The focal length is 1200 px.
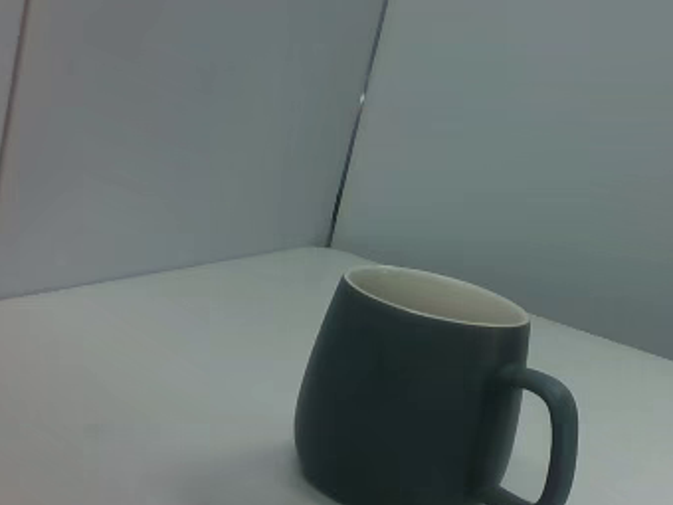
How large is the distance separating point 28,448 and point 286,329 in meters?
0.260

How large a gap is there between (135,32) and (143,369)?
0.202m

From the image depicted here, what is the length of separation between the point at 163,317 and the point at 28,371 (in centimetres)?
14.0

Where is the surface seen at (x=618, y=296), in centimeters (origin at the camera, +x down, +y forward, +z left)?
(3.5, 96.1, -22.4)

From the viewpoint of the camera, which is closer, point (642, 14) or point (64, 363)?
point (64, 363)

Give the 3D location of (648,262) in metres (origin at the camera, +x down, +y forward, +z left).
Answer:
(0.008, 0.952, -0.245)

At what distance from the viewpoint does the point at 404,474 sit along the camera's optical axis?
0.481m

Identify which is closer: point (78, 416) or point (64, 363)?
point (78, 416)

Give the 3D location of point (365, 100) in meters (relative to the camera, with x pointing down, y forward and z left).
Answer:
(-0.124, 0.981, -0.023)

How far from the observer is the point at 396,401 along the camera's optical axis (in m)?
0.480

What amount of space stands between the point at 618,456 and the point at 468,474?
0.168m

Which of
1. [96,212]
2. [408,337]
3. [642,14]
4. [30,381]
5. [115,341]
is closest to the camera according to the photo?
[408,337]

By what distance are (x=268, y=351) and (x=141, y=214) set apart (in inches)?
5.30

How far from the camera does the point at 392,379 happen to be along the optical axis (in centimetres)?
48.1

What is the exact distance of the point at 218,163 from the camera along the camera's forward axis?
2.633ft

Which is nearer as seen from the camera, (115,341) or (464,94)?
(115,341)

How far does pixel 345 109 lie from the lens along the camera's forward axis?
0.939 metres

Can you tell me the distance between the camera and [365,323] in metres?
0.489

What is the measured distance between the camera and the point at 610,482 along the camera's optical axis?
586 millimetres

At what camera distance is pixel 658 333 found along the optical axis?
958mm

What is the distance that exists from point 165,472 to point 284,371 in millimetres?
166

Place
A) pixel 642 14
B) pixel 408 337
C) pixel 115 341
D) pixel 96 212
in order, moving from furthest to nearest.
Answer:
pixel 642 14
pixel 96 212
pixel 115 341
pixel 408 337

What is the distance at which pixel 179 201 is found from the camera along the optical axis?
774 mm
